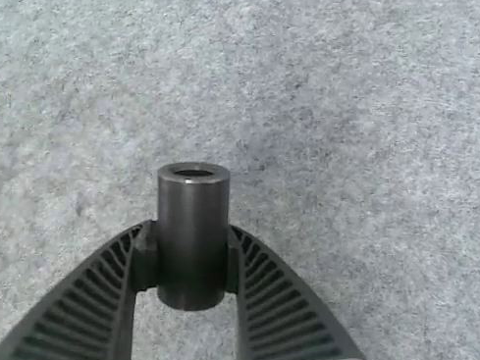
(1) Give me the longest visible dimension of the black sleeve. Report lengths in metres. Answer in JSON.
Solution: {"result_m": 0.043}
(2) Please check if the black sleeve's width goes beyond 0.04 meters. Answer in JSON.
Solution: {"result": false}
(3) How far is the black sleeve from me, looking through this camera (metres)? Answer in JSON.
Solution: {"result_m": 0.120}
